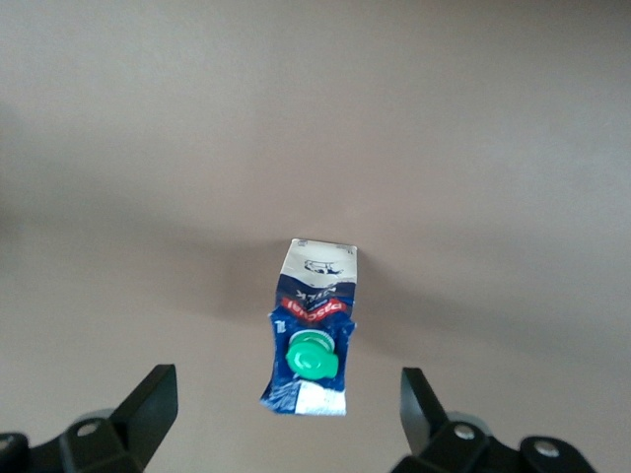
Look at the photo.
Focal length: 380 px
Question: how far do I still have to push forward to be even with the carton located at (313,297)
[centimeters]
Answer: 14.0 centimeters.

